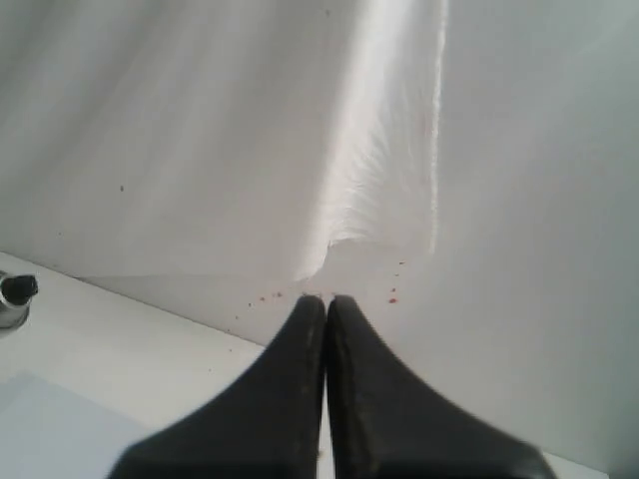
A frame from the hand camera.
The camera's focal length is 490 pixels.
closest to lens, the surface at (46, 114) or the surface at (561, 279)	the surface at (561, 279)
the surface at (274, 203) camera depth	64 centimetres
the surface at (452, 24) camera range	53 centimetres
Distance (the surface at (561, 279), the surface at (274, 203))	36 centimetres
